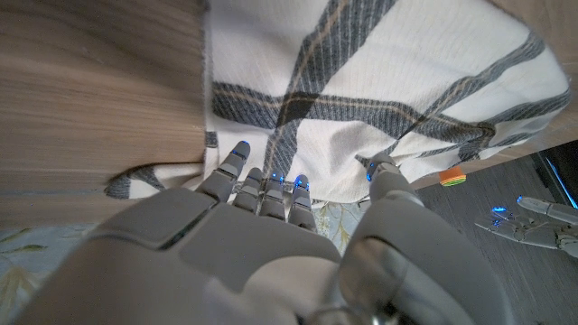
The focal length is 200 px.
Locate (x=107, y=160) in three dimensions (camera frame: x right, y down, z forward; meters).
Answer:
(-0.218, -0.010, 0.237)

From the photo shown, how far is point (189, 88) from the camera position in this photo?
161 millimetres

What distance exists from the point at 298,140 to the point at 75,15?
0.627 feet

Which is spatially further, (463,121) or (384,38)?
(463,121)

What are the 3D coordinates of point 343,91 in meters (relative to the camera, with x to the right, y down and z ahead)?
(0.049, -0.070, 0.194)

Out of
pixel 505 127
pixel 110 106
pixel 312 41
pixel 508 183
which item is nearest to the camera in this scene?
pixel 312 41

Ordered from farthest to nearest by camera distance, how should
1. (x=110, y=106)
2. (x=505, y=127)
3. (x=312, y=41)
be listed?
(x=505, y=127) > (x=110, y=106) > (x=312, y=41)

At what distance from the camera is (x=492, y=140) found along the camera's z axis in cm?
37.3

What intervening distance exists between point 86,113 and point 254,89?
14.0 centimetres

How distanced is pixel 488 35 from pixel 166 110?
0.907ft

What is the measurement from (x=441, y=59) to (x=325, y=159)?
0.507 feet

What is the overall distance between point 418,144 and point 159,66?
0.32m

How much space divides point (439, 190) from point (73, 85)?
7.521 feet

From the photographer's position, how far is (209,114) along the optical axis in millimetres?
191

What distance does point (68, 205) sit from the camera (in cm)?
34.9

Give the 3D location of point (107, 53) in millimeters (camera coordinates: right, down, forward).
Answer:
(-116, -67, 126)

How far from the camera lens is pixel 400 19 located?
137 millimetres

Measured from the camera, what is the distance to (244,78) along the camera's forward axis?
16.1 centimetres

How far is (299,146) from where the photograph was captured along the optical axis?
0.838ft

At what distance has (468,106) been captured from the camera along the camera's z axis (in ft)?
0.85

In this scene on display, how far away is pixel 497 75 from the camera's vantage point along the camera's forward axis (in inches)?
8.28

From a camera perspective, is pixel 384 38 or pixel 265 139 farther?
pixel 265 139

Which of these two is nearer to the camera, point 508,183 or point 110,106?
point 110,106
